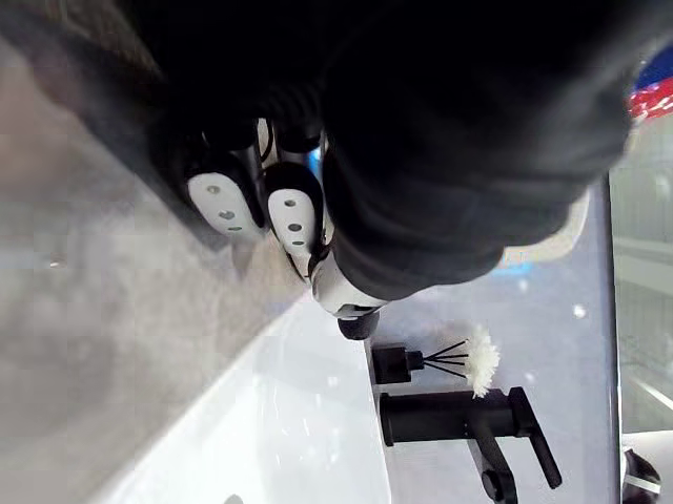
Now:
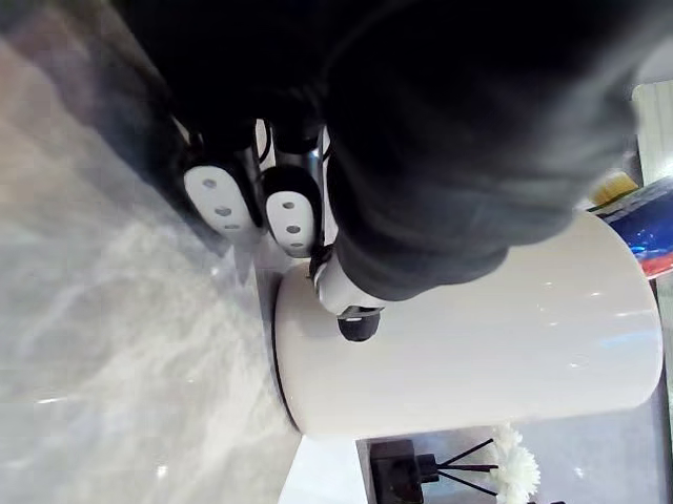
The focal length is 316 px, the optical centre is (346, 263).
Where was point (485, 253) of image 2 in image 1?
on the gripper
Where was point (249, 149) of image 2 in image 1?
on the gripper
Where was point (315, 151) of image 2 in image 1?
on the gripper
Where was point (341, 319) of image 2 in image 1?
on the gripper
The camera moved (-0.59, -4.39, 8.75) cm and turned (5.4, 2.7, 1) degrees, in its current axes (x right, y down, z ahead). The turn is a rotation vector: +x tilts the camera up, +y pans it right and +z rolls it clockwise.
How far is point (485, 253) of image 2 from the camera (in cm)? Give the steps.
In image 1: it moves with the camera, so can't triangulate
Depth: about 6.5 cm
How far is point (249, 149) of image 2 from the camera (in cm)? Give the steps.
In image 1: it moves with the camera, so can't triangulate
Depth: about 9.5 cm
